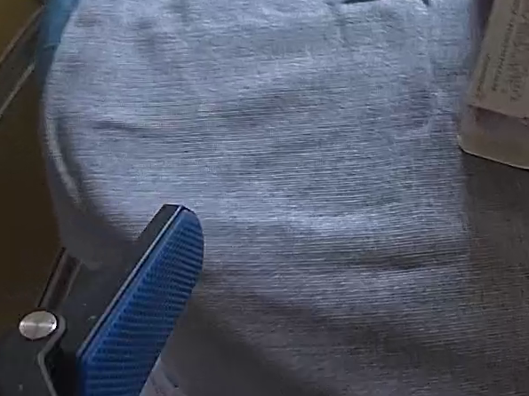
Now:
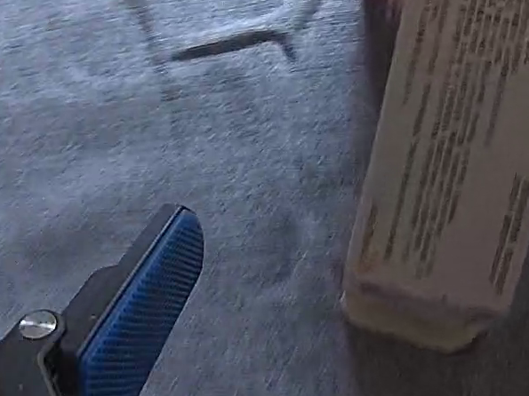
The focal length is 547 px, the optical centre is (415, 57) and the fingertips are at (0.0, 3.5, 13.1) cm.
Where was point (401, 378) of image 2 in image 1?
[495, 188]
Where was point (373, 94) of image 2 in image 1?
[481, 23]
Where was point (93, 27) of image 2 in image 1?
out of view
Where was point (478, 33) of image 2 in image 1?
out of view
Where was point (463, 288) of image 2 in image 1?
out of view
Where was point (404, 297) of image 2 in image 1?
[502, 118]
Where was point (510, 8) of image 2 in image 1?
out of view
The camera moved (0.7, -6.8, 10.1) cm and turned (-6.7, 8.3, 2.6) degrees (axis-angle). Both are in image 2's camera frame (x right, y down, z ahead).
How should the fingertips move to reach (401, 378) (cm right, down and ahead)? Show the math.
In image 1: (495, 188)
Lens distortion: too large to triangulate
Depth by eye ≈ 14.3 cm
Right of the camera ≈ -0.4 cm
Down from the camera ≈ 9.6 cm
From the fingertips = (right, down, depth) - fingertips = (-0.4, 9.6, 14.3) - (0.0, 3.5, 13.1) = (-0.4, 6.1, 1.2) cm
Is that point where the fingertips would close? no
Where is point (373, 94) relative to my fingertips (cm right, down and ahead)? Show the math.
In image 1: (481, 23)
Lens distortion: small
Corrected for the turn = (481, 23) rotated by (6.7, -8.3, -2.6) degrees = (399, -43)
Disparity in y = -43 - 94 = -137 px
Pixels from centre = -43 - 57 = -100 px
Depth = (focal length · move down - pixels from centre · move ahead) / disparity = (547 · (-6.8) - (-100) · 10.1) / (-137) = (-3719.6 - (-1010)) / (-137) = -2709.6 / (-137) = 19.8 cm
Right of the camera = (x - centre x) · depth / focal length = (373 - 415) · 19.8 / 547 = -1.5 cm
Down from the camera = (y - centre y) · depth / focal length = (94 - 57) · 19.8 / 547 = 1.3 cm
From the fingertips = (right, down, depth) - fingertips = (-1.5, 1.3, 19.8) - (0.0, 3.5, 13.1) = (-1.5, -2.2, 6.7) cm
Is that point where the fingertips would close? no
